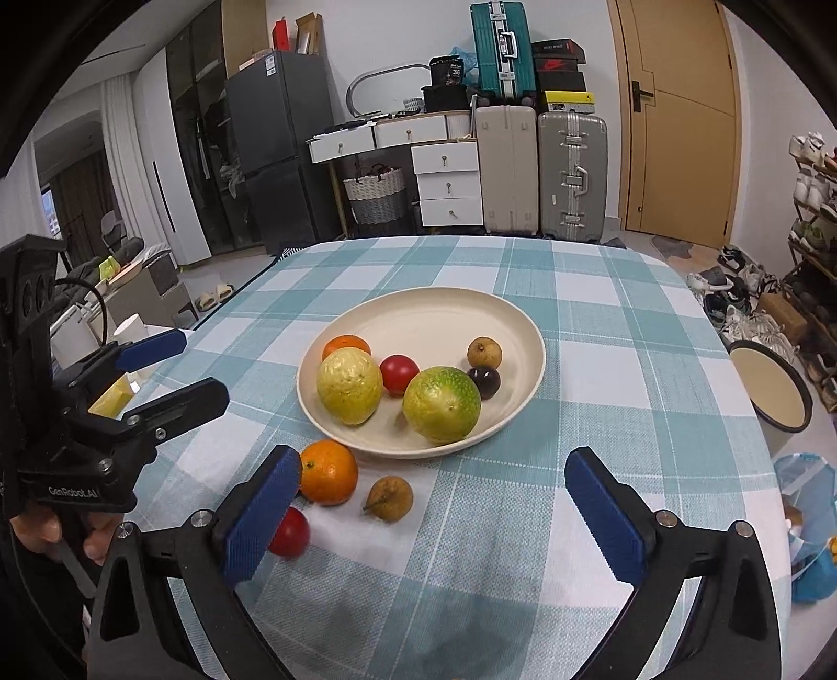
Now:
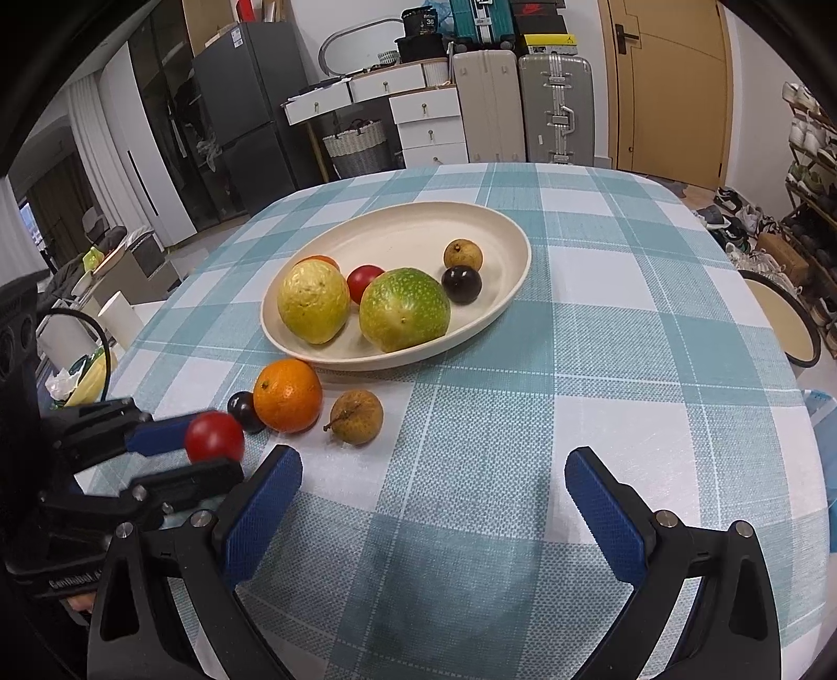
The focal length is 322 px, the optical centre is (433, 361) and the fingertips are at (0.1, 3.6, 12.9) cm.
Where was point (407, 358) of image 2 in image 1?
[438, 452]
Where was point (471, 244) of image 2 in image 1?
[493, 343]
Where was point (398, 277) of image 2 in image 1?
[437, 379]
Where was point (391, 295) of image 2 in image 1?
[429, 402]
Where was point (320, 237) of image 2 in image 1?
[351, 312]
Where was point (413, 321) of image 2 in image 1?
[447, 426]
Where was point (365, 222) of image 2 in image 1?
[392, 300]
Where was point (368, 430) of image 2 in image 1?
[401, 511]
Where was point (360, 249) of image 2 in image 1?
[388, 328]
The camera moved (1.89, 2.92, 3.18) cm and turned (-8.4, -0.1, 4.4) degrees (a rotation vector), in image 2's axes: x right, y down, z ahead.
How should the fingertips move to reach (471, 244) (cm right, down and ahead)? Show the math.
Match in image 1: (493, 343)
Lens distortion: too large to triangulate
Estimated depth ≈ 21.9 cm
Right of the camera ≈ 2.7 cm
Down from the camera ≈ -8.4 cm
From the fingertips = (right, down, depth) − fingertips = (2.7, -8.4, 21.9) − (0.1, 3.6, 12.9) = (2.6, -12.0, 9.0) cm
Between the fingers? no
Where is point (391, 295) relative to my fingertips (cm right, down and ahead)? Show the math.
Match in image 1: (429, 402)
Lens distortion: small
Without the rotation = (429, 402) rotated by (8.4, 0.1, -4.4) degrees = (431, 355)
Parallax in y = 355 − 295 = 60 px
Pixels from centre = 355 − 361 = -6 px
Depth = (focal length × move down − pixels from centre × move ahead) ÷ parallax = (322 × 2.92 − (-6) × 3.18) ÷ 60 = (940.24 − (-19.08)) ÷ 60 = 959.32 ÷ 60 = 16.0 cm
Right of the camera = (x − centre x) × depth ÷ focal length = (391 − 433) × 16.0 ÷ 322 = -2.1 cm
Down from the camera = (y − centre y) × depth ÷ focal length = (295 − 361) × 16.0 ÷ 322 = -3.3 cm
From the fingertips = (right, down, depth) − fingertips = (-2.1, -3.3, 16.0) − (0.1, 3.6, 12.9) = (-2.2, -6.9, 3.1) cm
Between the fingers? no
